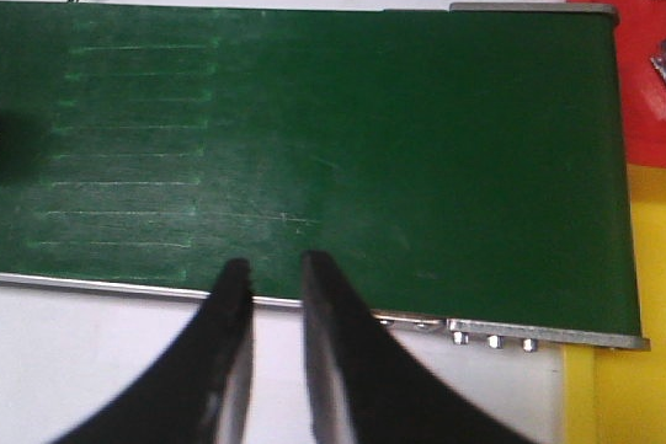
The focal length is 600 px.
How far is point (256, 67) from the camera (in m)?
0.308
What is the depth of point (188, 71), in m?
0.312
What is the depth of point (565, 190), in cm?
27.0
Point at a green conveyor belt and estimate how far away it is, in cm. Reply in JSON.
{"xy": [437, 148], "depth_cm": 28.3}
